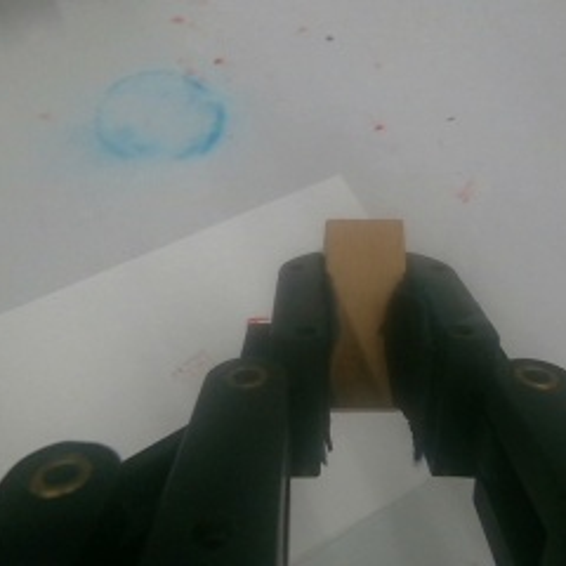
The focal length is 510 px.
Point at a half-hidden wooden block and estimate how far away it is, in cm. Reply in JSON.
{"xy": [364, 270], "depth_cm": 10.8}
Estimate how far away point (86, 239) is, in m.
0.173
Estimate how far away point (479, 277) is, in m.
0.182
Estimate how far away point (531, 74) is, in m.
0.225
